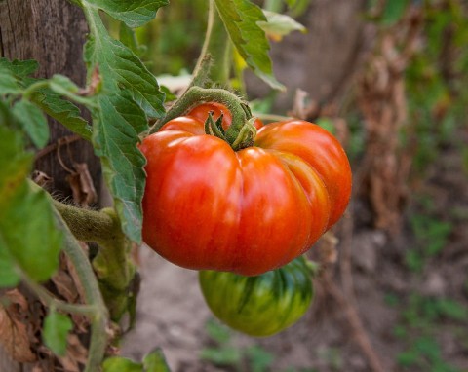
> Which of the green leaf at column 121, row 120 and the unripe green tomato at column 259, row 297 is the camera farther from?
the unripe green tomato
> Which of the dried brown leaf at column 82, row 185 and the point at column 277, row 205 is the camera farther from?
the dried brown leaf at column 82, row 185
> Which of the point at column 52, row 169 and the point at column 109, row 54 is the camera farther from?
the point at column 52, row 169
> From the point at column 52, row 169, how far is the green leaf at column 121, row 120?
~13 centimeters
